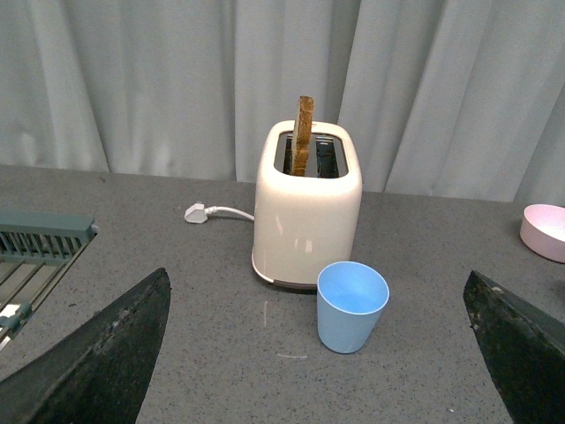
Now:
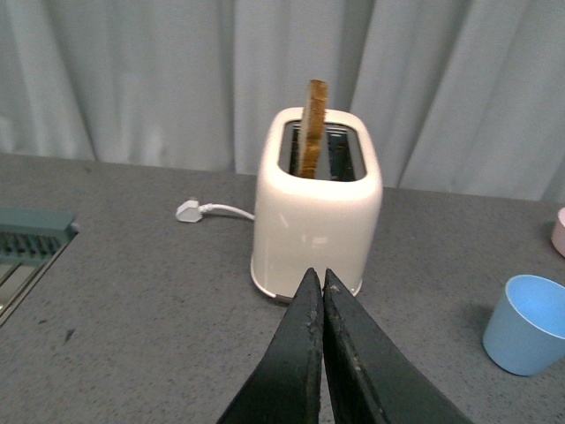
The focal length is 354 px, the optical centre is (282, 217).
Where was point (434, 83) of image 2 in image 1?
[411, 98]
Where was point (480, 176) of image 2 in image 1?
[457, 180]
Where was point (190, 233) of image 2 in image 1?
[197, 232]
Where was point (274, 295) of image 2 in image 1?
[272, 280]
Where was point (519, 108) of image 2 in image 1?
[486, 118]
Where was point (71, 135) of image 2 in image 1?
[88, 149]
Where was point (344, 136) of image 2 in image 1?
[331, 144]
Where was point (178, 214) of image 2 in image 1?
[186, 215]
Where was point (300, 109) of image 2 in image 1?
[292, 122]
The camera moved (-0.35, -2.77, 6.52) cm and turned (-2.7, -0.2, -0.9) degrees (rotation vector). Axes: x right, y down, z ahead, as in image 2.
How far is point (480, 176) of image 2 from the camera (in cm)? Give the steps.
Same point in image 1: (457, 180)
Lens distortion: small
Without the rotation = (457, 180) rotated by (2.7, 0.2, 0.9) degrees = (460, 166)
Disparity in x = 460 - 480 = -20 px
Pixels from centre = 460 - 282 = 178 px
Depth = (focal length * move right - pixels from centre * move ahead) / disparity = (354 * (-0.35) - 178 * 6.52) / (-20) = (-123.9 - 1160.56) / (-20) = -1284.46 / (-20) = 64.2 cm
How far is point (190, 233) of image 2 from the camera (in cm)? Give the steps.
Same point in image 1: (197, 232)
Lens distortion: small
Without the rotation = (197, 232) rotated by (2.7, 0.2, 0.9) degrees = (198, 214)
Disparity in y = 214 - 233 = -19 px
Pixels from centre = 214 - 217 = -3 px
Depth = (focal length * move down - pixels from centre * move ahead) / disparity = (354 * (-2.77) - (-3) * 6.52) / (-19) = (-980.58 - (-19.56)) / (-19) = -961.02 / (-19) = 50.6 cm
